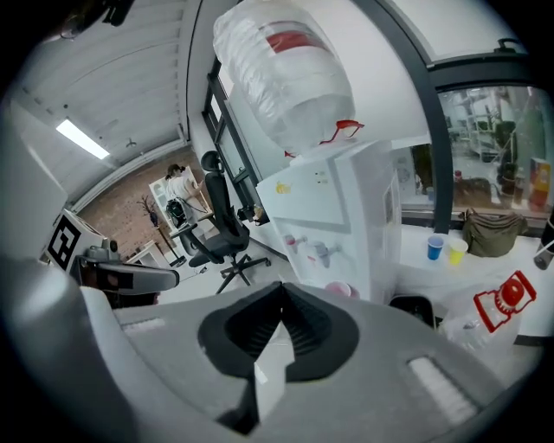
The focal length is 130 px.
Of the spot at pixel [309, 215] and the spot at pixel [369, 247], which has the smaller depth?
The spot at pixel [369, 247] is closer.
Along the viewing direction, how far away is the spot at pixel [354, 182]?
I'd estimate 14.6 cm.
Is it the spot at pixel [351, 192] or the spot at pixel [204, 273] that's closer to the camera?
The nearer one is the spot at pixel [351, 192].
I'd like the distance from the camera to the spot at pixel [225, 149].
Estimated at 200.7 cm.
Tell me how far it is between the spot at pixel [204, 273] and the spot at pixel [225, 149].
About 206.8 cm.
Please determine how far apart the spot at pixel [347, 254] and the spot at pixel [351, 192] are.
My estimate is 16.3 cm.
